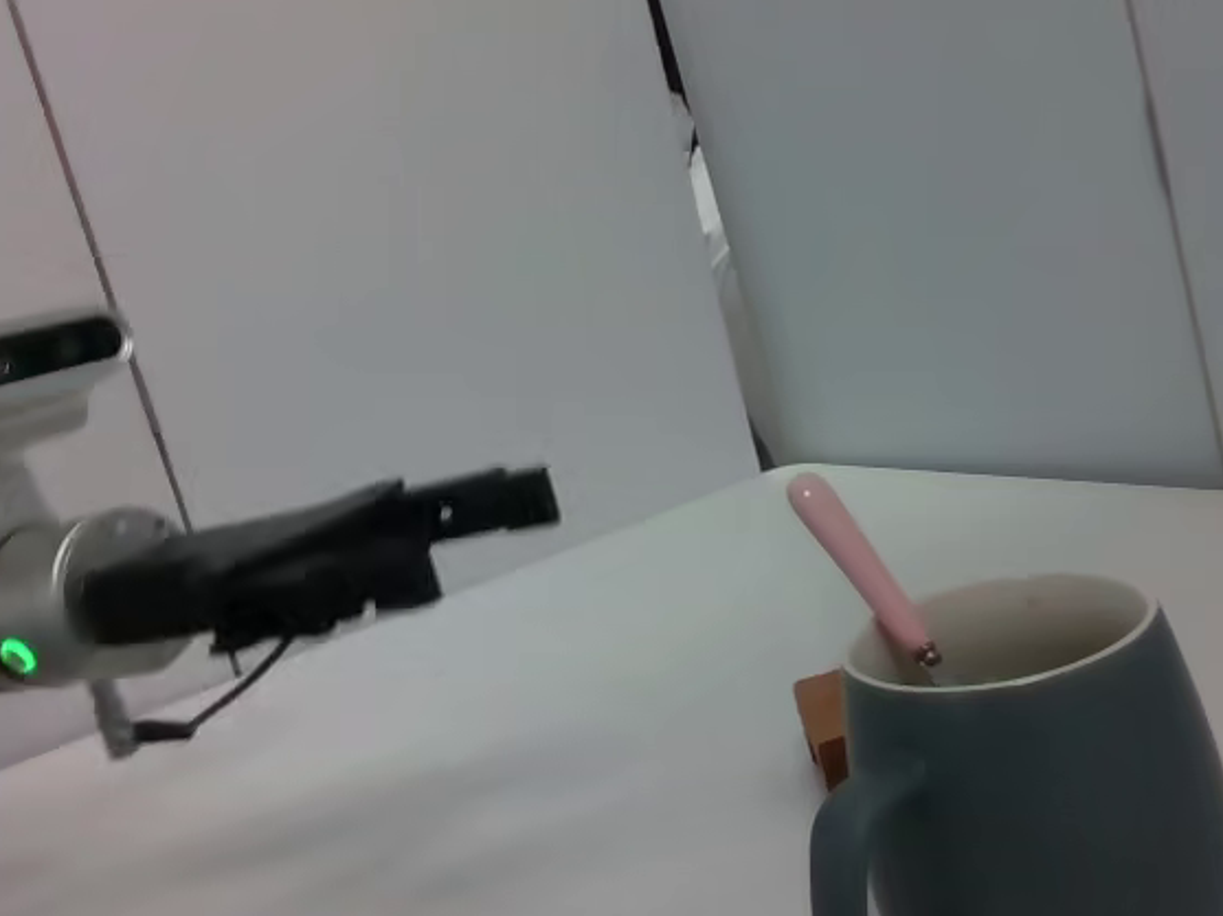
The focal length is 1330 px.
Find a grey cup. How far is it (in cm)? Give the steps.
Pixel: (1052, 787)
Endpoints: (853, 767), (1221, 767)
Size in the image = 1221 - 853 = 368 px
True size ≈ 8.5 cm
Distance from the camera = focal length · true size / size in the image = 1330 · 8.5 / 368 = 30.7 cm
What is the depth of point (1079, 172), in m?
0.715
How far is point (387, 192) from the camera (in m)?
0.905
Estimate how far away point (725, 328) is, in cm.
103.2
